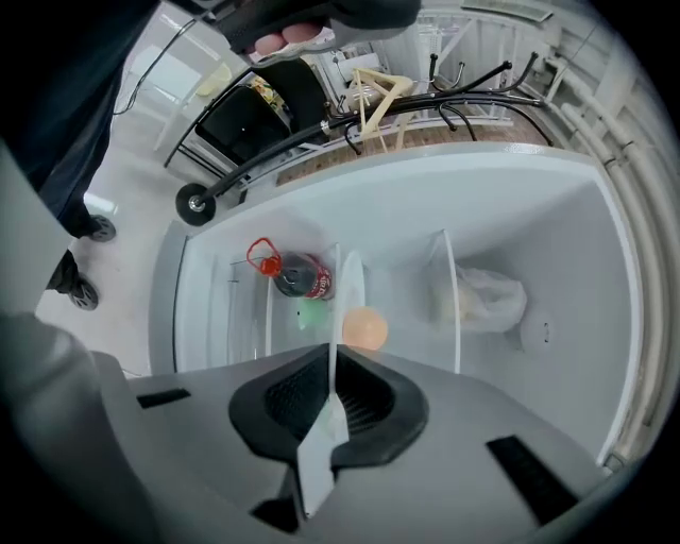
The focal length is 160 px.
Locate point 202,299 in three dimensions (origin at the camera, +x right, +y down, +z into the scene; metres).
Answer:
(-0.330, 0.072, 0.312)

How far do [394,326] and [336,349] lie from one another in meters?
0.468

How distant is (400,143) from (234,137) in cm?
85.7

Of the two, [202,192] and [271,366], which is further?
[202,192]

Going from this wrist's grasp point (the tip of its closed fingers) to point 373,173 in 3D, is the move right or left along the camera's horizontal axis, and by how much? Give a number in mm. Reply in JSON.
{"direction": "right", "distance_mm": 43}

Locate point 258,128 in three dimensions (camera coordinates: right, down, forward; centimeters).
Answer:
(-42.7, -73.8, 62.5)

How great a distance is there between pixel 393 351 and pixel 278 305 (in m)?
0.397

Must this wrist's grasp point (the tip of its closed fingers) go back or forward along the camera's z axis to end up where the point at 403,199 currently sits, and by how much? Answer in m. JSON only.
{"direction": "forward", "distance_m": 0.078}

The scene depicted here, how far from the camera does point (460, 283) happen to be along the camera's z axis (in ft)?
1.100

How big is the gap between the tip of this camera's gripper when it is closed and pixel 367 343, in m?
0.041

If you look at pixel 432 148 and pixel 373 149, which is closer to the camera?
pixel 432 148

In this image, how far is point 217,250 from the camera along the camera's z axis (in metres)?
0.324

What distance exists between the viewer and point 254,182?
1090 mm

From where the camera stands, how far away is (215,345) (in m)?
0.321

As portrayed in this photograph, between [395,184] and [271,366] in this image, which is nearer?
[271,366]

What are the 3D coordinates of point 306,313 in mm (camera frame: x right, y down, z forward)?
(-94, 124, 429)

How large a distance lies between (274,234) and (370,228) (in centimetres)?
17.2

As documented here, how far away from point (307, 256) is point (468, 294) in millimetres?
385

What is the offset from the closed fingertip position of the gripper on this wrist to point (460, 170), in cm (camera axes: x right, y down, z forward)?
(13.1, -15.5, 2.1)

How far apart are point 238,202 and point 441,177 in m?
1.419

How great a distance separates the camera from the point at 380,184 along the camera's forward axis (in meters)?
0.162

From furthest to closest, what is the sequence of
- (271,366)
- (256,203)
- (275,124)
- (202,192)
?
(202,192), (275,124), (256,203), (271,366)

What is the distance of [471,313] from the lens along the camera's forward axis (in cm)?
29.3

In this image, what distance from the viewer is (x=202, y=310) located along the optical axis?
307mm

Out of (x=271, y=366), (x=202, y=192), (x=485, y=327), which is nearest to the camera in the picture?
(x=271, y=366)

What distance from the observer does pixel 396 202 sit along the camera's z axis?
0.191 m

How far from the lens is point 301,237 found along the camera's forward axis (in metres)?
0.295
